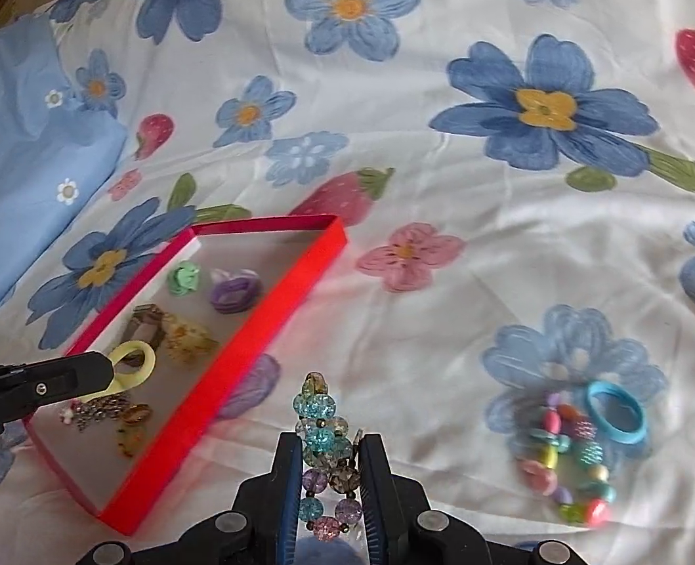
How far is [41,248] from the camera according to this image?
0.586 meters

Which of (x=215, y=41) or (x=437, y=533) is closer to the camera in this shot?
(x=437, y=533)

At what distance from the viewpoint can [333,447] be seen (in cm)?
11.0

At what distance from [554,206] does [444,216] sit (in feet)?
0.312

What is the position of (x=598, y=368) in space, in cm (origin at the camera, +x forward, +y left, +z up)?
(19.3, -14.3, -4.3)

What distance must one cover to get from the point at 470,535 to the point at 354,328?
0.681ft

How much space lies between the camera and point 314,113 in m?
0.549

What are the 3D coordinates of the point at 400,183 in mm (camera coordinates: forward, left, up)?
(390, -53, 98)

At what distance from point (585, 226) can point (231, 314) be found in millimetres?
295

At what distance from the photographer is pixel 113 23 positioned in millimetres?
572

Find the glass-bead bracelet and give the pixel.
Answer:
[323,449]

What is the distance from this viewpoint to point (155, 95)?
65.0cm

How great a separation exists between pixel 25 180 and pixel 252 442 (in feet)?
2.392

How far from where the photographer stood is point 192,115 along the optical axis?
2.110 feet

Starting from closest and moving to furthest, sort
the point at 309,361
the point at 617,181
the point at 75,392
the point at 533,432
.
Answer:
the point at 75,392 < the point at 533,432 < the point at 309,361 < the point at 617,181

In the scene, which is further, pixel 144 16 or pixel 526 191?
pixel 144 16

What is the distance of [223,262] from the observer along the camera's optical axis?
0.398 metres

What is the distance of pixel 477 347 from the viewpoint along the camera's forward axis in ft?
0.749
